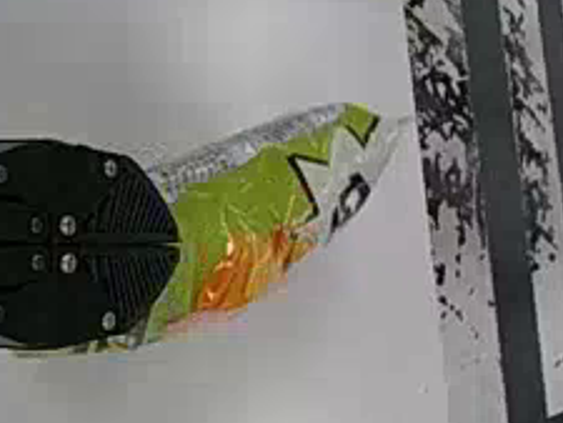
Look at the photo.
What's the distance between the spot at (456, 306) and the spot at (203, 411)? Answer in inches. Around 63.4 in.
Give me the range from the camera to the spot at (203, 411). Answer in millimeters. Roughly 389 mm.
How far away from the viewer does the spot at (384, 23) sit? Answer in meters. I'd say 0.596 m.
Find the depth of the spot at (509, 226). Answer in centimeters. Estimated at 215.1 cm.
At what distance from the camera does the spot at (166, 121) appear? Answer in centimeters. Maybe 41.5 cm.
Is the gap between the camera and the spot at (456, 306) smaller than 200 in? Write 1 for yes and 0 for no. 1
